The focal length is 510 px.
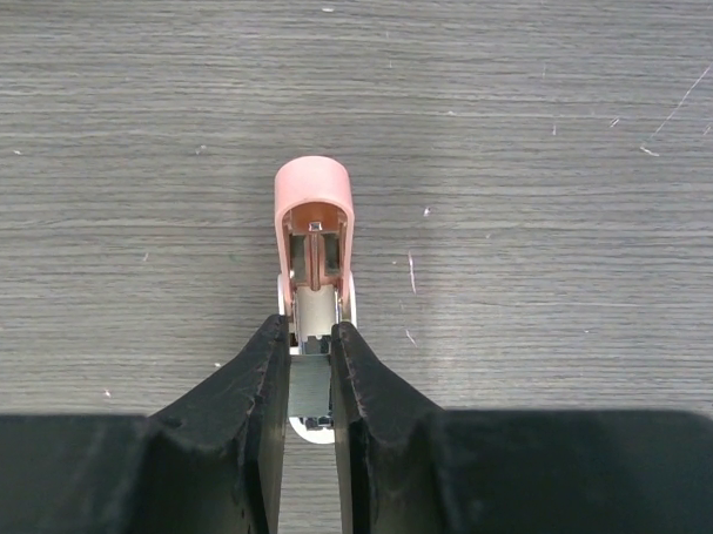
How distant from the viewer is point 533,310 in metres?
0.212

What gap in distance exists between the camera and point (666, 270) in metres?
0.218

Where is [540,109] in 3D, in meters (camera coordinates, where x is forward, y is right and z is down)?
(0.214, 0.075, -0.065)

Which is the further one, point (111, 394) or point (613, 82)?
point (613, 82)

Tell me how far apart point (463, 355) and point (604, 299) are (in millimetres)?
63

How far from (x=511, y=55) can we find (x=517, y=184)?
53 mm

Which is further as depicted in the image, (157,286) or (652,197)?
(652,197)

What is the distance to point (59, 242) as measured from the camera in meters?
0.193

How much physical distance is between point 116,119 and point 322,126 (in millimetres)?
82

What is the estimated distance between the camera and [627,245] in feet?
0.710

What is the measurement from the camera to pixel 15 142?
0.192 m

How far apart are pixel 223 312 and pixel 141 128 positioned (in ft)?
0.265

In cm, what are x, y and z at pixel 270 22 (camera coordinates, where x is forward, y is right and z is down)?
(20.4, -3.5, -9.9)

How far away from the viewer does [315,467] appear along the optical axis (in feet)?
0.657

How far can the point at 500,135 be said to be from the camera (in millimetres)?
212

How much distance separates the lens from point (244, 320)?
0.200 meters

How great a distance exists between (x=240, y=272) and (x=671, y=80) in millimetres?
195

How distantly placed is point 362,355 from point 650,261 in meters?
0.160

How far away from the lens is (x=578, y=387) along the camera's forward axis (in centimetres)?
21.2

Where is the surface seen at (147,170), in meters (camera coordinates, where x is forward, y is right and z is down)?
(0.197, -0.084, -0.039)

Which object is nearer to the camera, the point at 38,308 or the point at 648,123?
the point at 38,308
